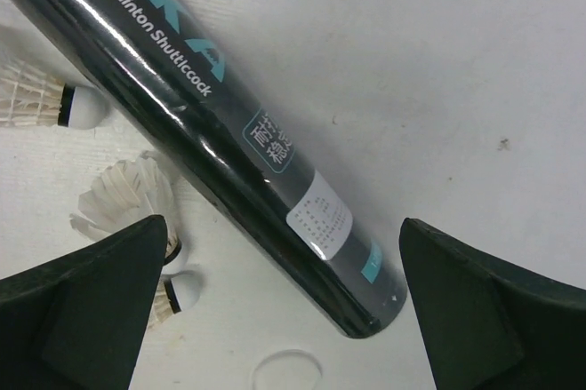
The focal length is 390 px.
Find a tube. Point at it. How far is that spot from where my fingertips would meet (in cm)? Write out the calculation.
Where the fingertips would meet: pixel (281, 223), depth ≈ 14.9 cm
Tube: pixel (108, 12), depth ≈ 18.0 cm
Forward = object depth - fingertip depth = 18.0 - 14.9 = 3.1 cm
Right of the fingertips ≈ -8.3 cm
Down from the fingertips ≈ -9.5 cm
Straight-line distance = sqrt(forward^2 + right^2 + down^2) = sqrt(3.1^2 + (-8.3)^2 + (-9.5)^2) = 13.0 cm
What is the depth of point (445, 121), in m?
0.296
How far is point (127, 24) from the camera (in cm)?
18.4
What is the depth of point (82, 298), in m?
0.087
